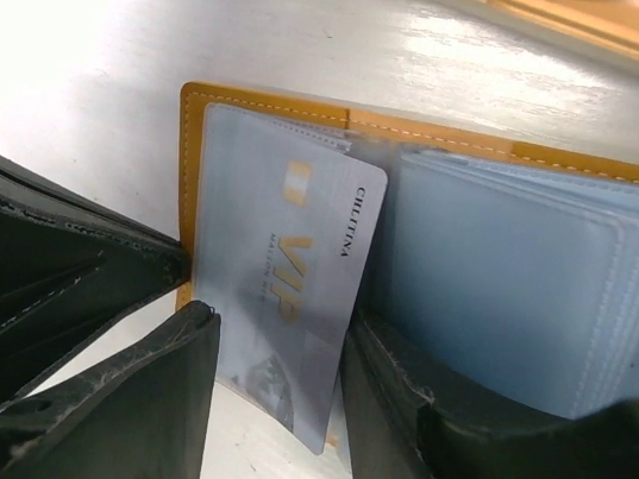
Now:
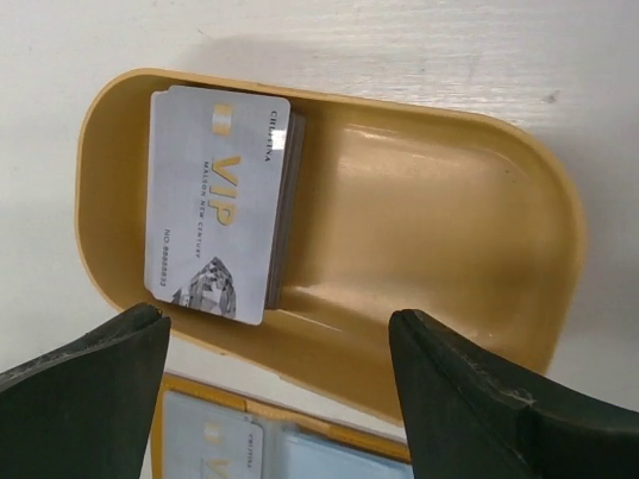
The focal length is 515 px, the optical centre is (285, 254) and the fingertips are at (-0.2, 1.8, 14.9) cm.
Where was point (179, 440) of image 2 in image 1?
[243, 191]
